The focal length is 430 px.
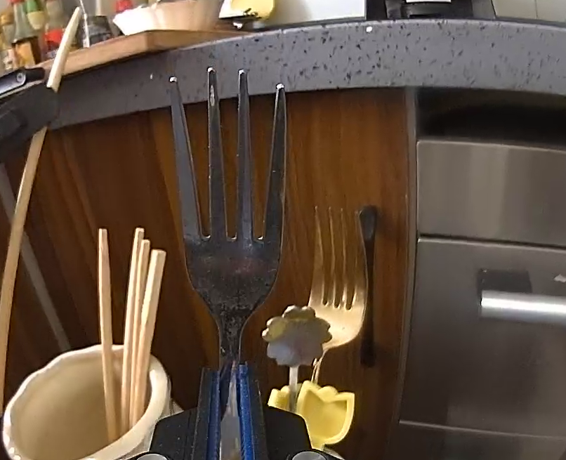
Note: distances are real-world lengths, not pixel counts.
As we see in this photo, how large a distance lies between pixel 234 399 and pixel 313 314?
6.6 cm

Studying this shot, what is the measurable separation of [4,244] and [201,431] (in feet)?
1.704

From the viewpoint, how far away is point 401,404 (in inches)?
15.91

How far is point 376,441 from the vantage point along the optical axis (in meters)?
0.435

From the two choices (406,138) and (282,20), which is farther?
(282,20)

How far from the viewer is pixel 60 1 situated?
70.1 cm

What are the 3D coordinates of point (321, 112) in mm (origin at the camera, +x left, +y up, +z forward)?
(-30, 88, 315)

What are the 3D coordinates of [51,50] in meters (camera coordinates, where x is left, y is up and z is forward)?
(0.434, 0.364, 0.704)

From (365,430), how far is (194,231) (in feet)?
1.295

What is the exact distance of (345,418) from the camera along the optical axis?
0.160 m

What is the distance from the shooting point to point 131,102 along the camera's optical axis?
1.086 ft

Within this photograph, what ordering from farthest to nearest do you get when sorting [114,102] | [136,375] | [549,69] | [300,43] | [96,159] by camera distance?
[96,159]
[114,102]
[300,43]
[549,69]
[136,375]

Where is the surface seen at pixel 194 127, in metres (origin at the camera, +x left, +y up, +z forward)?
(0.074, 0.088, 0.356)

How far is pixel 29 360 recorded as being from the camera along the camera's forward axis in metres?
0.507

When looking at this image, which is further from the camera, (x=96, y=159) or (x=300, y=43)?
(x=96, y=159)

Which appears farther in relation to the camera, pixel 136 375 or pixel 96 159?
pixel 96 159

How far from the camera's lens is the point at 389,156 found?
312mm

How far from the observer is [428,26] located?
0.781 ft

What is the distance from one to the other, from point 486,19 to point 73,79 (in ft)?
1.090

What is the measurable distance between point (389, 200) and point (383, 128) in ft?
0.183

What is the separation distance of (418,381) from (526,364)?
0.107 m

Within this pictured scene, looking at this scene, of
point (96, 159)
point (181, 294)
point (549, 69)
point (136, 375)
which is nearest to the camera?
point (136, 375)

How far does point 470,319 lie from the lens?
340 mm
